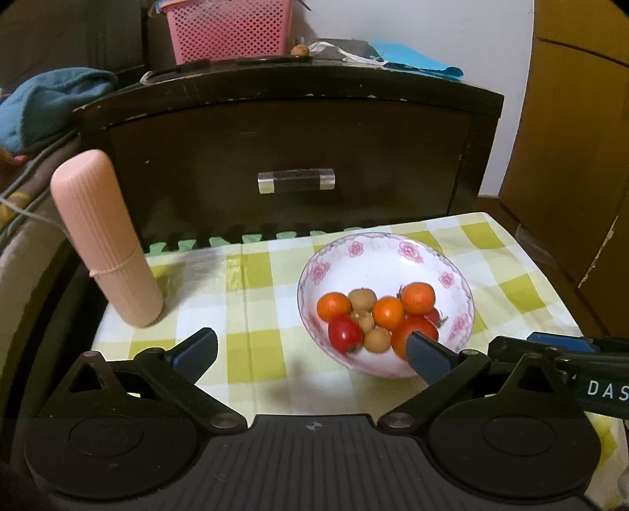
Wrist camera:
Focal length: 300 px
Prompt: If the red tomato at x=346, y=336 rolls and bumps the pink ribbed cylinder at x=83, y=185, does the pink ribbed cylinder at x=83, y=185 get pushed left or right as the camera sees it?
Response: left

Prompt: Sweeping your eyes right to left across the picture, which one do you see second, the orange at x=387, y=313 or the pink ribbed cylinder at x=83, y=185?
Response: the pink ribbed cylinder

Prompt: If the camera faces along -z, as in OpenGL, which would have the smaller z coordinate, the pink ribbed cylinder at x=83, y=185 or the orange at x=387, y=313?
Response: the orange

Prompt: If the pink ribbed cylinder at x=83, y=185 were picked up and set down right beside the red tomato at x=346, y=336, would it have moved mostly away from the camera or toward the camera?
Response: away from the camera

